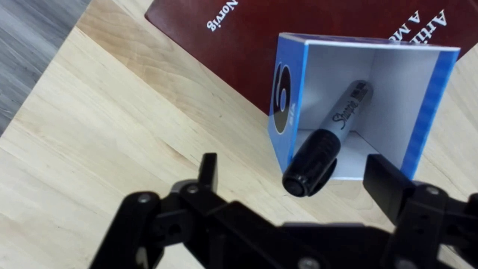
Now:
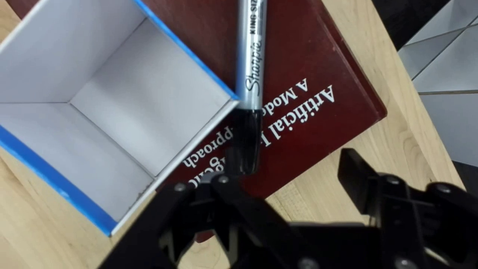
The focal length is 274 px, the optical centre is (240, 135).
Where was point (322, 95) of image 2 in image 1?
[434, 22]
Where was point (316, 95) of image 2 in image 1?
[429, 23]
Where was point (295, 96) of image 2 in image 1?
[409, 30]
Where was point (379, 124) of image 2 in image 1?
out of view
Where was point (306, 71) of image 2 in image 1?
[417, 4]
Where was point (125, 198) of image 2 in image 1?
hidden
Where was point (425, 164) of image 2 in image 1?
out of view
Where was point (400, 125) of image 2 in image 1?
out of view
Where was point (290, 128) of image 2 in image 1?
hidden
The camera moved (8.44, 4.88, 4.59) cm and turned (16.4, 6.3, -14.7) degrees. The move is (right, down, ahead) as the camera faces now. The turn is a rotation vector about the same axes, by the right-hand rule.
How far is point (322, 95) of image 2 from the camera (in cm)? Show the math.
In image 1: (434, 22)
Lens distortion: small
With the camera's turn undone = (434, 22) rotated by (-16.4, -6.3, 14.7) degrees = (395, 152)
Parallax in x = 395 − 322 = 73 px
Pixels from centre = 395 − 240 = 155 px
Depth = (focal length × move right − pixels from centre × move ahead) / parallax = (274 × 8.44 − 155 × 4.59) / 73 = (2312.56 − 711.45) / 73 = 1601.11 / 73 = 21.9 cm
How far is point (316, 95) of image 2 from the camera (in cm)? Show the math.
In image 1: (429, 23)
Lens distortion: small
With the camera's turn undone = (429, 23) rotated by (-16.4, -6.3, 14.7) degrees = (390, 152)
Parallax in x = 390 − 316 = 74 px
Pixels from centre = 390 − 240 = 150 px
Depth = (focal length × move right − pixels from centre × move ahead) / parallax = (274 × 8.44 − 150 × 4.59) / 74 = (2312.56 − 688.5) / 74 = 1624.06 / 74 = 21.9 cm
